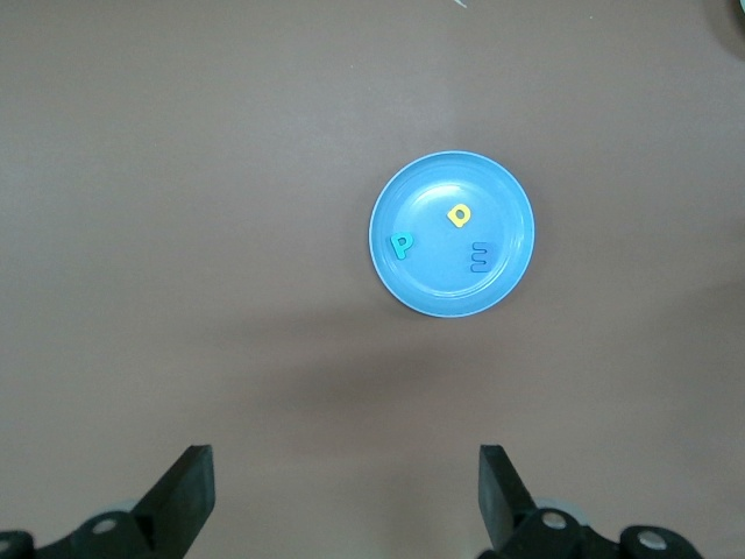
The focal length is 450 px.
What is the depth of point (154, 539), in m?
0.111
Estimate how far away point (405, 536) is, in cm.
62.5
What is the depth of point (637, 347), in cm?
59.3
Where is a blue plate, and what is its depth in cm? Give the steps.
Pixel: (451, 221)
Endpoints: (451, 151), (451, 316)
Apparent size = 316 - 151 = 165 px
Actual size ~ 19.6 cm
Depth = focal length * actual size / apparent size = 450 * 19.6 / 165 = 53.5 cm
